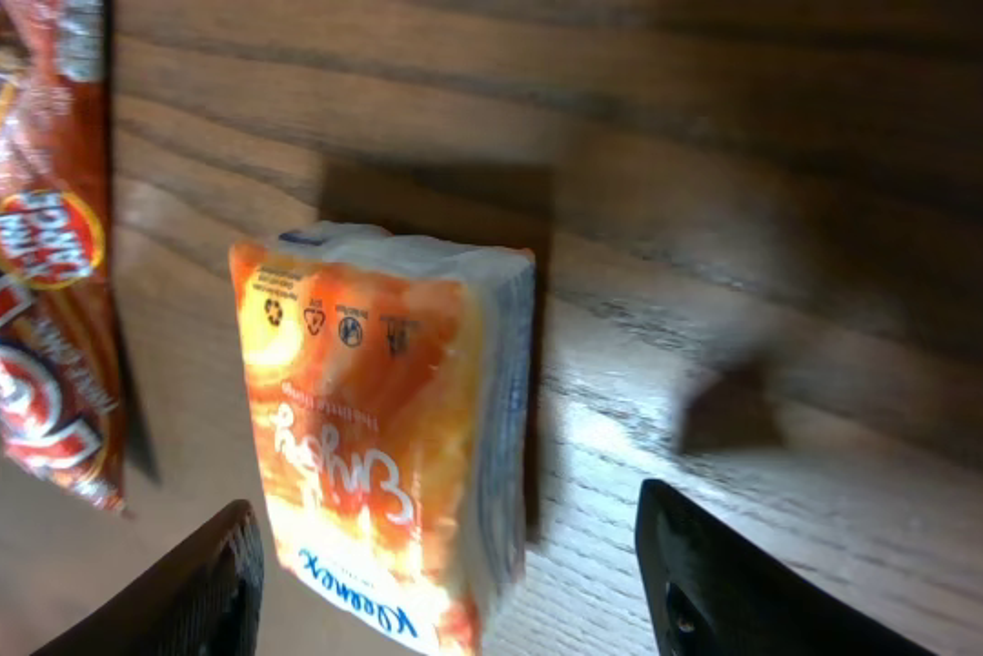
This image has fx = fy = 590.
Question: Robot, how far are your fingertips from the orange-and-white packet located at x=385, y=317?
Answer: 0.037 m

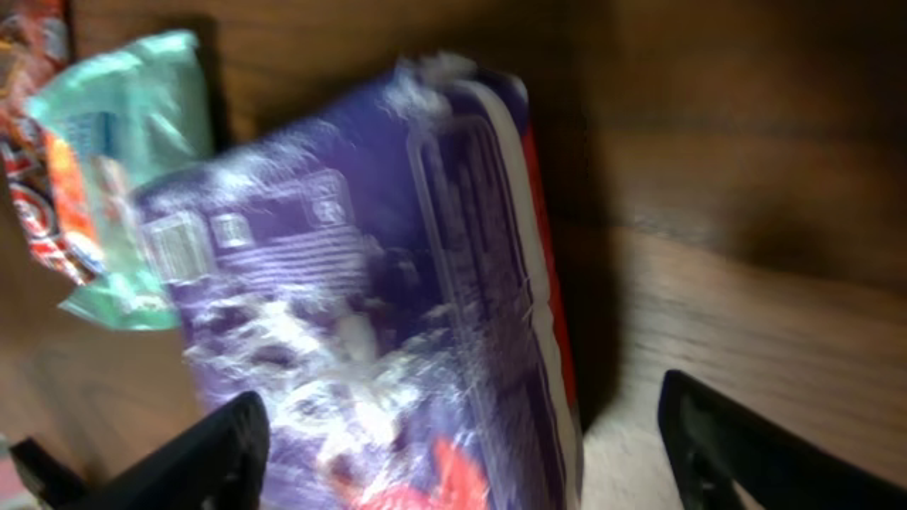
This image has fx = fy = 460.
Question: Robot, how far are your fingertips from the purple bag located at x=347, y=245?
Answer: 0.045 m

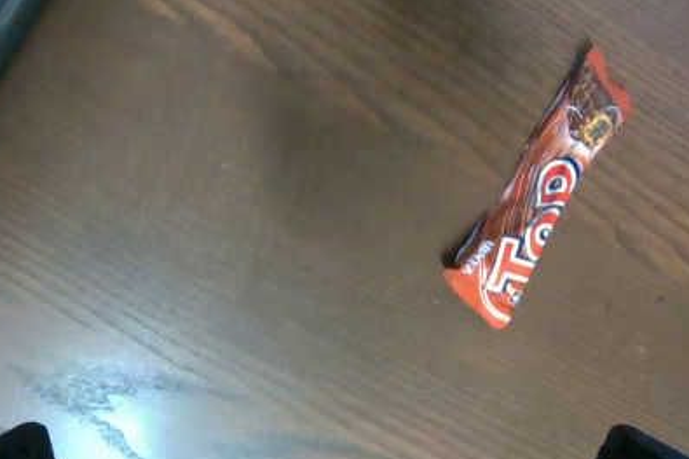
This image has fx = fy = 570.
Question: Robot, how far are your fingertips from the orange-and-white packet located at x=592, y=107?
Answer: 0.339 m

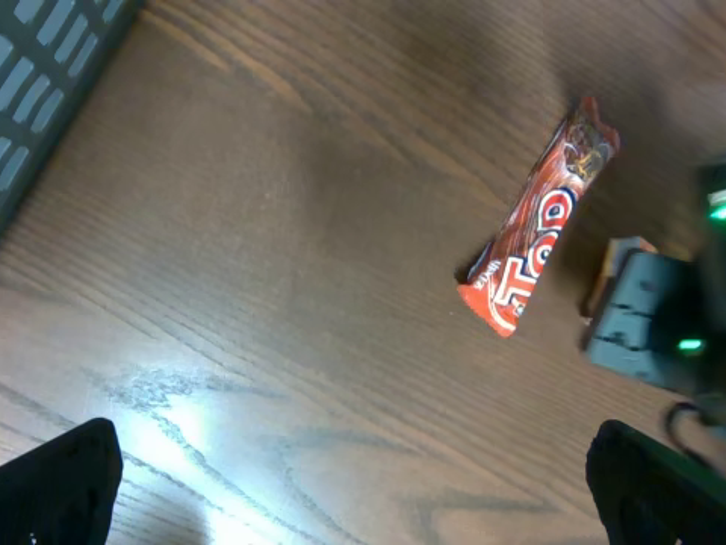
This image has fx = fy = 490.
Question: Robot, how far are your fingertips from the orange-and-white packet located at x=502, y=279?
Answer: 0.258 m

